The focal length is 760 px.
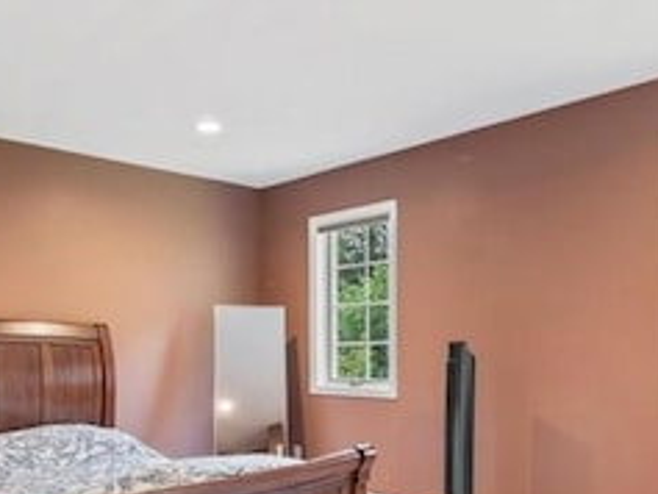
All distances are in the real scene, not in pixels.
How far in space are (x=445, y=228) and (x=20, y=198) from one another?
257cm

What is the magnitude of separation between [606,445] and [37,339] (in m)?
3.20

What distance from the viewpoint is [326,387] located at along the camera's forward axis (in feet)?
17.7

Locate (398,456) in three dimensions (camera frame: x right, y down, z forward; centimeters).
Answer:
(44, 137, 480)

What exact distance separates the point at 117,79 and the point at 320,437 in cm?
293

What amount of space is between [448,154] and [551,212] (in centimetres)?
82

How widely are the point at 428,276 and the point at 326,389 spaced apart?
1.20m

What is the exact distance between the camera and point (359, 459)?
3.04 meters

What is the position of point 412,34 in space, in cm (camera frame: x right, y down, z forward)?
(32, -84, 326)

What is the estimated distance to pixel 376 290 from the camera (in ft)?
17.1

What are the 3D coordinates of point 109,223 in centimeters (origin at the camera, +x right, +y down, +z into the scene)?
(-145, -13, 493)

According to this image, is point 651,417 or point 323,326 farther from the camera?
point 323,326

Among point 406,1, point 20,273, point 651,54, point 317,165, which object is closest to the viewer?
point 406,1

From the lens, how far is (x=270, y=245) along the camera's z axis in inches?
230

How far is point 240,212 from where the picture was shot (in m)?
5.80

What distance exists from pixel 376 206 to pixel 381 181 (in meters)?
0.17

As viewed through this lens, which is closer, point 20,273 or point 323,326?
point 20,273

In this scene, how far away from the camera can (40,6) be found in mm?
2869

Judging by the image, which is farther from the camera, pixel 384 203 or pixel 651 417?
pixel 384 203

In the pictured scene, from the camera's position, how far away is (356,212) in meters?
5.27

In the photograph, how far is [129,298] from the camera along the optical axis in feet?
16.3

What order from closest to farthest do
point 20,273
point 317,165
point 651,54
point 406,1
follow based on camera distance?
point 406,1
point 651,54
point 20,273
point 317,165

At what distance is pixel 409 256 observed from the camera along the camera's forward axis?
193 inches
